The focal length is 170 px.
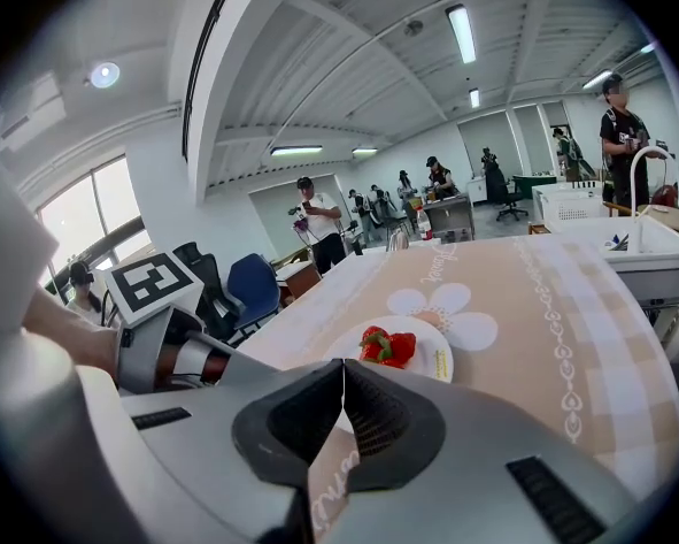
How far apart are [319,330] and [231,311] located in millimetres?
1455

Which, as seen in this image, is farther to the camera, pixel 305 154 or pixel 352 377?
pixel 305 154

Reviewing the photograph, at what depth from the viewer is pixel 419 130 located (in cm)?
387.9

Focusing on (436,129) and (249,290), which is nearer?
(249,290)

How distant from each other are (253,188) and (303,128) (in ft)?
6.278

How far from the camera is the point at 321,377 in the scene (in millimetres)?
82

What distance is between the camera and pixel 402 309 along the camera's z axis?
0.253 m

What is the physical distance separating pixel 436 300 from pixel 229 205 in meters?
4.443

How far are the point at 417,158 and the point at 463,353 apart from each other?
5.643 meters

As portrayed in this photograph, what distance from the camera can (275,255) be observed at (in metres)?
4.184

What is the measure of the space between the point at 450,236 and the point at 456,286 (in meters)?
3.448

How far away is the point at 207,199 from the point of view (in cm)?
311.4

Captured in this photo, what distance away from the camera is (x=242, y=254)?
12.048 feet

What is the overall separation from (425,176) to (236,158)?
4.684 meters

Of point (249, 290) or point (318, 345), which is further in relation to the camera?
point (249, 290)

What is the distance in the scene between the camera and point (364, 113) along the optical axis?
277.5 centimetres

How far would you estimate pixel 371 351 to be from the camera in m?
0.165

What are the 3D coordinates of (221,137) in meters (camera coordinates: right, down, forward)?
(-1.609, -1.823, 1.740)

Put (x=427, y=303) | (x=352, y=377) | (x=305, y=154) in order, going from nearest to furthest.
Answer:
(x=352, y=377) < (x=427, y=303) < (x=305, y=154)

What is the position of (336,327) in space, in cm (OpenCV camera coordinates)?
(-0.6, 9.4, 28.6)

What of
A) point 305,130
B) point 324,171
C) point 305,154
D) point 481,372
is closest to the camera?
point 481,372

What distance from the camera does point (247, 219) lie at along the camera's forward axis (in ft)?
12.230

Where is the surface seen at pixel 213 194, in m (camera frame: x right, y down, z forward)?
(-2.807, -1.713, 3.187)
